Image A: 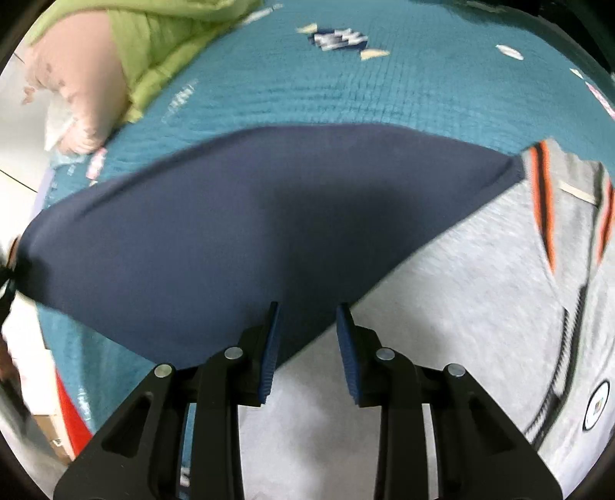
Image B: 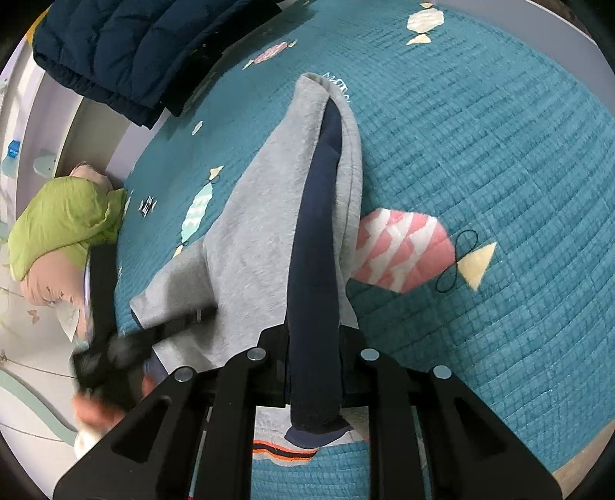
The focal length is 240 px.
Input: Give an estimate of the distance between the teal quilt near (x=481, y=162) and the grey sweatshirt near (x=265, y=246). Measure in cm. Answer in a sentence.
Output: distance from the teal quilt near (x=481, y=162) to the grey sweatshirt near (x=265, y=246) is roughly 21.2 centimetres
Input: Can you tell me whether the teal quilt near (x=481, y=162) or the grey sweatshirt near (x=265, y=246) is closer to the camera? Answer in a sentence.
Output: Depth-wise, of the teal quilt near (x=481, y=162) and the grey sweatshirt near (x=265, y=246), the nearer is the teal quilt.
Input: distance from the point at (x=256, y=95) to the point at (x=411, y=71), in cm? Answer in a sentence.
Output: As the crow flies, the point at (x=256, y=95) to the point at (x=411, y=71) is 28.4 centimetres.
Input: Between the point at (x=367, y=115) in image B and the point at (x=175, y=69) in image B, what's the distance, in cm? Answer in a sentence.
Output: The distance separating the point at (x=367, y=115) in image B and the point at (x=175, y=69) in image B is roughly 51.1 centimetres.
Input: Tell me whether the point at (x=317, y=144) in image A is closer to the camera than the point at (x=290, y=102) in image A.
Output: yes
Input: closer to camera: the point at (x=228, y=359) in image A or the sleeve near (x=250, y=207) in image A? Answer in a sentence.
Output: In the comparison between the point at (x=228, y=359) in image A and the sleeve near (x=250, y=207) in image A, the closer to the camera is the point at (x=228, y=359) in image A.
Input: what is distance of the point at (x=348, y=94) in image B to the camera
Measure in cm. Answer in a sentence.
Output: The range from the camera to the point at (x=348, y=94) in image B is 24.4 centimetres.
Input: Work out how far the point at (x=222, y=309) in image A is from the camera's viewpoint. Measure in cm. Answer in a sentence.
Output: The distance between the lens and the point at (x=222, y=309) in image A is 15.1 centimetres.
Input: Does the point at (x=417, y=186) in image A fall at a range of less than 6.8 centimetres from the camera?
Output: no
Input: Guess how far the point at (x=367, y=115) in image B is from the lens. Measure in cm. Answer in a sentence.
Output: The point at (x=367, y=115) in image B appears at a camera distance of 22.1 centimetres.
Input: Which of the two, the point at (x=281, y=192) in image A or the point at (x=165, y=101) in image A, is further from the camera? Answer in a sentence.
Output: Between the point at (x=281, y=192) in image A and the point at (x=165, y=101) in image A, the greater distance from the camera belongs to the point at (x=165, y=101) in image A.
